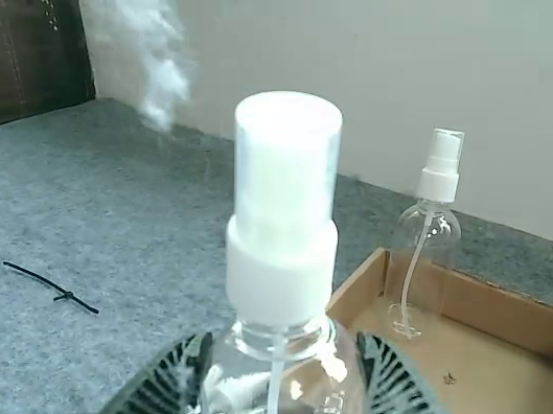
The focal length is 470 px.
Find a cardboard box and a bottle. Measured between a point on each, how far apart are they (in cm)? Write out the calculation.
Cardboard box: pixel (509, 360), depth ≈ 32.2 cm
Bottle: pixel (428, 232), depth ≈ 29.4 cm
Gap in the image plane ≈ 10.6 cm
Depth gap = 32.2 − 29.4 = 2.8 cm
Total distance = √(gap in the image plane² + depth gap²) = √(10.6² + 2.8²) = 11.0 cm
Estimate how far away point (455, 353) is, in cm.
32.6
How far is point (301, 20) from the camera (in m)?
0.49
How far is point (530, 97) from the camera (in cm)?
40.6
